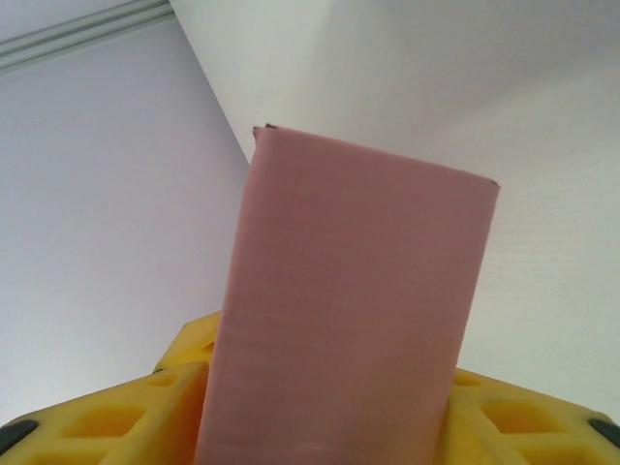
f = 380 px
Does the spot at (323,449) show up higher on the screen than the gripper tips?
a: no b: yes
a
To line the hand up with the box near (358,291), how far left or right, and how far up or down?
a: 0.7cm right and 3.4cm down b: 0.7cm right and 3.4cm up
b
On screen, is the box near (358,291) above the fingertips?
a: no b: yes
b
